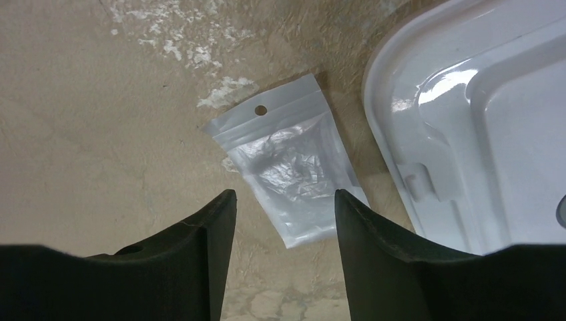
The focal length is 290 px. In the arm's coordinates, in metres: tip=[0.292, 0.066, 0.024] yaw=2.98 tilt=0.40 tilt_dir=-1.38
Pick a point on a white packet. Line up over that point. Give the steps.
White packet: pixel (281, 145)
Spot straight below the gripper: (288, 184)
Error right in the picture ~ -0.003 m
Error up in the picture ~ 0.023 m
Picture right, in the arm's axes = (cos(yaw), sin(yaw)) = (cos(2.98), sin(2.98)) = (-0.987, 0.161)
Picture up, in the arm's axes = (-sin(yaw), cos(yaw)) = (-0.161, -0.987)
Move = error right * picture right + error up * picture up = -0.003 * (-0.987, 0.161) + 0.023 * (-0.161, -0.987) = (-0.001, -0.023) m
Target = tip + move = (0.292, 0.066) + (-0.001, -0.023) = (0.291, 0.043) m
Length of the move = sqrt((-0.001)**2 + (-0.023)**2) = 0.023 m
Lined up to begin with (within 0.02 m)? 0.023 >= 0.02, so no
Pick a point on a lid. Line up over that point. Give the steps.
Lid: pixel (464, 103)
Spot straight below the gripper: (288, 184)
Error right in the picture ~ 0.074 m
Error up in the picture ~ 0.052 m
Picture right, in the arm's axes = (cos(yaw), sin(yaw)) = (cos(2.98), sin(2.98)) = (-0.987, 0.161)
Picture up, in the arm's axes = (-sin(yaw), cos(yaw)) = (-0.161, -0.987)
Move = error right * picture right + error up * picture up = 0.074 * (-0.987, 0.161) + 0.052 * (-0.161, -0.987) = (-0.081, -0.039) m
Target = tip + move = (0.292, 0.066) + (-0.081, -0.039) = (0.211, 0.027) m
Length of the move = sqrt((-0.081)**2 + (-0.039)**2) = 0.090 m
Lined up to begin with (within 0.02 m)? 0.090 >= 0.02, so no
